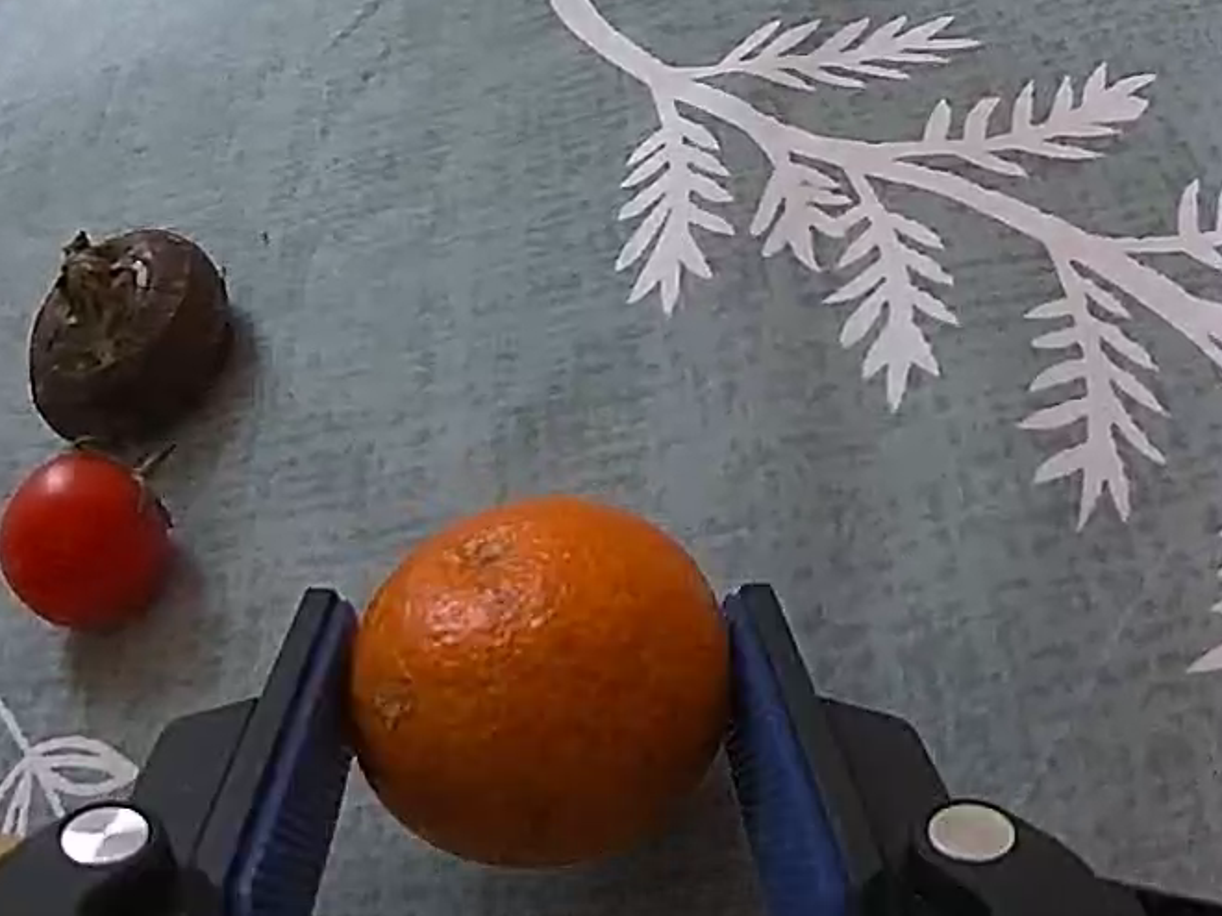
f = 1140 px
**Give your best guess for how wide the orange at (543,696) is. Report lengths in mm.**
around 36 mm

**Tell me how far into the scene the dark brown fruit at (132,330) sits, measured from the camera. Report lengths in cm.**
around 19.2 cm

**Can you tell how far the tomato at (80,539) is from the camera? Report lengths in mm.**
around 163 mm

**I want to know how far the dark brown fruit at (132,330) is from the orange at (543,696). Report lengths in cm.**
around 12.2 cm

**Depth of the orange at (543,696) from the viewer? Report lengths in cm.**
around 9.9 cm

